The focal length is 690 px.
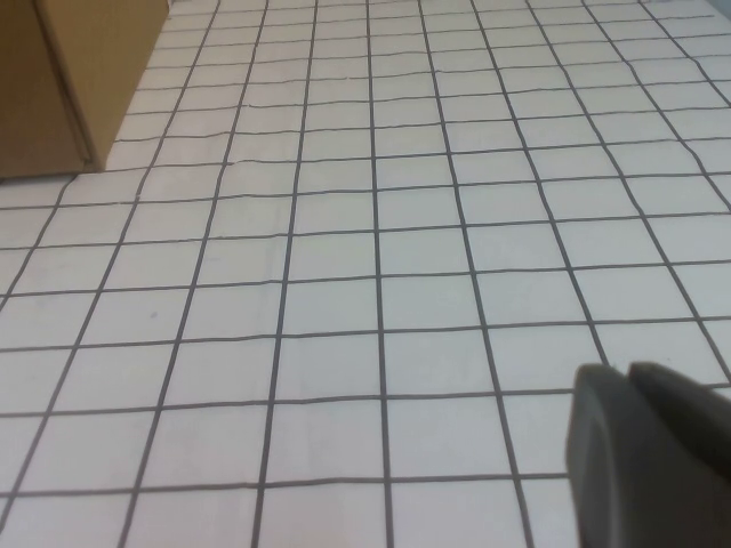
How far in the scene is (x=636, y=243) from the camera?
36.0 cm

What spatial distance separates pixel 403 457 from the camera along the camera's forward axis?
270 mm

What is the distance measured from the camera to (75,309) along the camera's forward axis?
0.348 m

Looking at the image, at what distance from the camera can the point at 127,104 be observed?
0.514 m

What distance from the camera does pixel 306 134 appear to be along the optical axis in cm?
47.0

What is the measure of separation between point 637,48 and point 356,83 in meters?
0.219

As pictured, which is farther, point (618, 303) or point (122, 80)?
point (122, 80)

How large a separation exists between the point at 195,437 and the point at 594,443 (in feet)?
0.697

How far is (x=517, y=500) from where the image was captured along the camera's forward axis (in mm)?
253

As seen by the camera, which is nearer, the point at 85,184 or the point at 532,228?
the point at 532,228

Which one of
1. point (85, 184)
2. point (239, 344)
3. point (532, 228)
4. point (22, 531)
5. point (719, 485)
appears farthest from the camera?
point (85, 184)

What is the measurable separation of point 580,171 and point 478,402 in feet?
0.625

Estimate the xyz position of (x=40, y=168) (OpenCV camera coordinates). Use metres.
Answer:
(-0.198, -0.071, 0.437)

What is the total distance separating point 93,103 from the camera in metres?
0.439

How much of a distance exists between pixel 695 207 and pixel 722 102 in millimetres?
132

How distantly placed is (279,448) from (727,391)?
0.185 meters

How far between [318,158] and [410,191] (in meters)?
0.072

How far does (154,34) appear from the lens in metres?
0.609

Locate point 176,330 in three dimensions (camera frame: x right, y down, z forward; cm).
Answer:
(-8.6, 2.4, 33.2)

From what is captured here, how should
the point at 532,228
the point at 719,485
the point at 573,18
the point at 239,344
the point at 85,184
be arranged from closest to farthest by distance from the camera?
1. the point at 719,485
2. the point at 239,344
3. the point at 532,228
4. the point at 85,184
5. the point at 573,18

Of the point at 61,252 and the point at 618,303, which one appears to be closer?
the point at 618,303

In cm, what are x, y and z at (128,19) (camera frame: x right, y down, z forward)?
(-17.3, -20.0, 53.0)

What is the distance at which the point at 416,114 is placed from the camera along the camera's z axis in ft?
1.580
